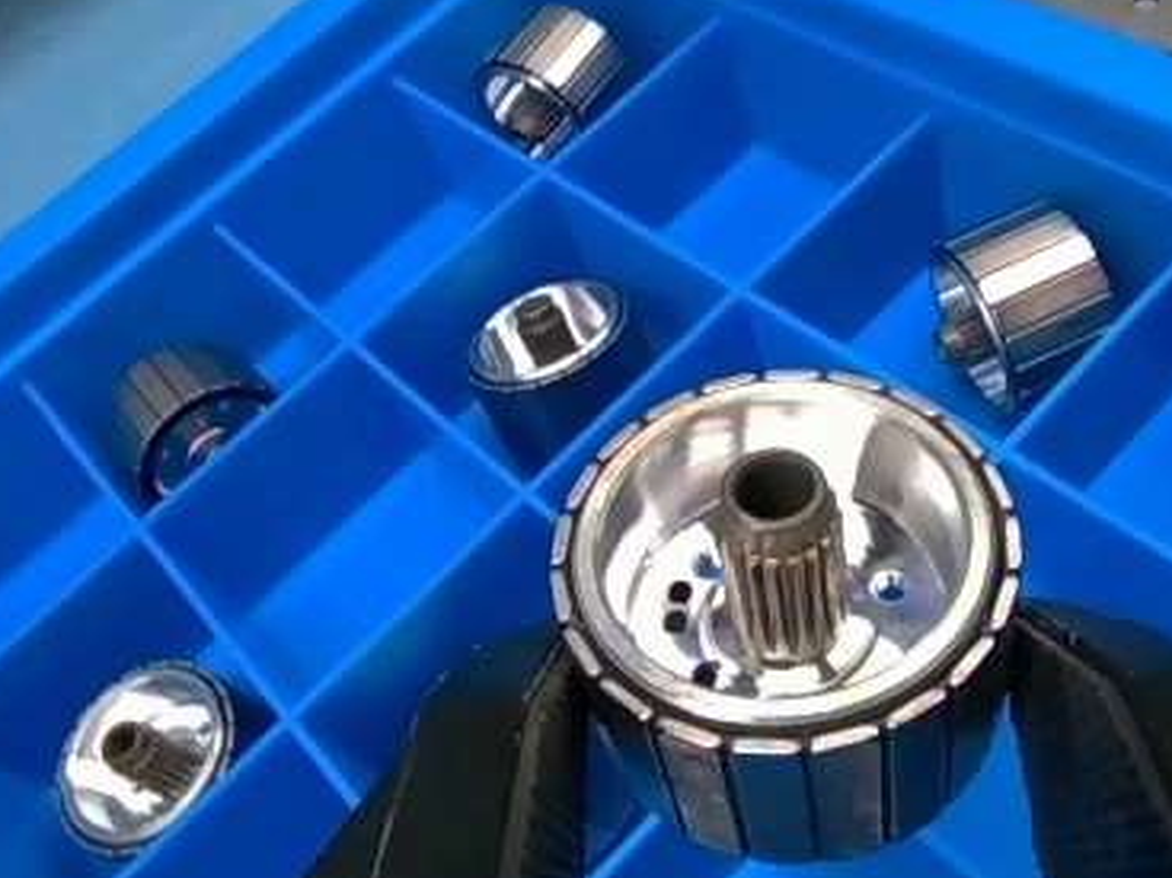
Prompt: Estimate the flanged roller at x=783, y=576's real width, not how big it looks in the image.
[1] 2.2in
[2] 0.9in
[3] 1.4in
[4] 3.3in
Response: [3]

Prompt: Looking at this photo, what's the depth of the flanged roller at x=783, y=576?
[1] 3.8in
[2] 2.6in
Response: [1]

